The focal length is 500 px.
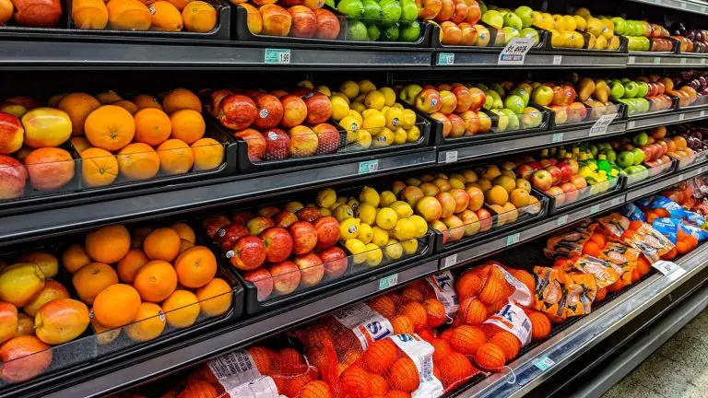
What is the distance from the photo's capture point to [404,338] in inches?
75.7

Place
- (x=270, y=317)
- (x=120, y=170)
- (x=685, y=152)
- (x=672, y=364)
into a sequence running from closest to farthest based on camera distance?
(x=120, y=170) < (x=270, y=317) < (x=672, y=364) < (x=685, y=152)

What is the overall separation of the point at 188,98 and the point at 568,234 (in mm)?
2474

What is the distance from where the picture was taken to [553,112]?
8.41ft

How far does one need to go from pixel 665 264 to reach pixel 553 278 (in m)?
1.05

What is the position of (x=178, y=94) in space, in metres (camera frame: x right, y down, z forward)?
(-0.53, -0.32, 1.52)

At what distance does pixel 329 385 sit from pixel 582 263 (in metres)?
1.71

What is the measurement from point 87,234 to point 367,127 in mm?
1014

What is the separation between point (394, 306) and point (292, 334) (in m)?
0.46

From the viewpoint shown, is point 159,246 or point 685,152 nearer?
point 159,246

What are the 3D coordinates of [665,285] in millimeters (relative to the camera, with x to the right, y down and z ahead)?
(1771, 491, 2867)

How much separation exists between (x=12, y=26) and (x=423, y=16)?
1451mm

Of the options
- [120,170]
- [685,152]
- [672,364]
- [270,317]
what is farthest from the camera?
[685,152]

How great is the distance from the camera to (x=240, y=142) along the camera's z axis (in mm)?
1439

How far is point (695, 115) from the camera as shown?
384 centimetres

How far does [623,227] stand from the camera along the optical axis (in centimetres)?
336

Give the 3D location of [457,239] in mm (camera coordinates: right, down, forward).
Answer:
(455, 180, 2211)

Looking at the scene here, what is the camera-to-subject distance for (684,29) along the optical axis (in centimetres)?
379

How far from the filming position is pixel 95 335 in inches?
48.6

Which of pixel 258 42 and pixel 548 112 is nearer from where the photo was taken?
pixel 258 42

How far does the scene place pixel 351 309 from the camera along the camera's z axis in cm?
211

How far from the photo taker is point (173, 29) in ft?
4.25

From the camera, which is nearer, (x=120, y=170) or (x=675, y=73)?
(x=120, y=170)
